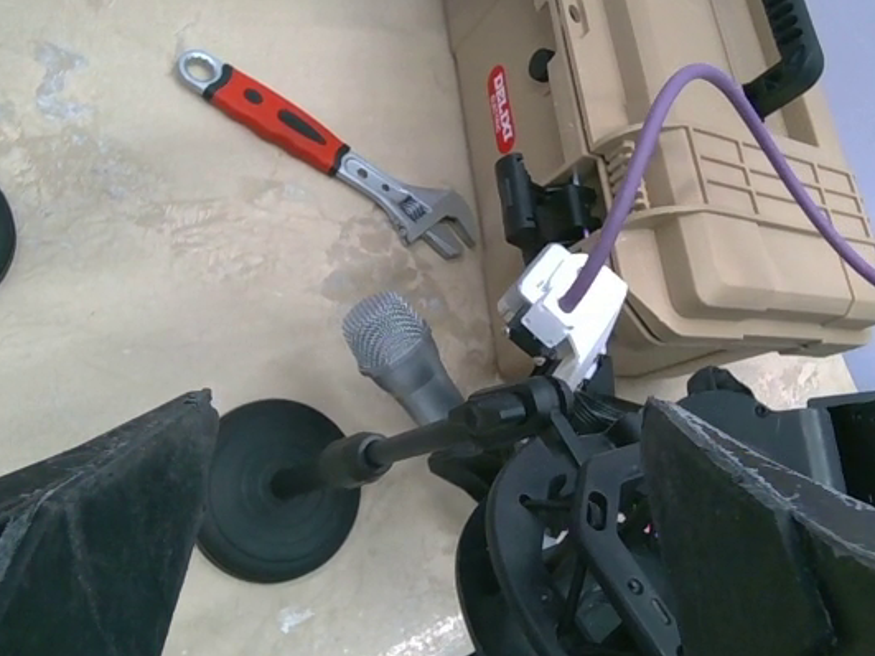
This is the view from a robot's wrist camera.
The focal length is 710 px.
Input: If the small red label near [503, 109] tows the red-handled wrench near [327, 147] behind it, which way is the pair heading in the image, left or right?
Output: right
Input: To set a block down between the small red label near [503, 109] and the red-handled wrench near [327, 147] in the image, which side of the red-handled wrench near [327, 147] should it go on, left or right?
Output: right
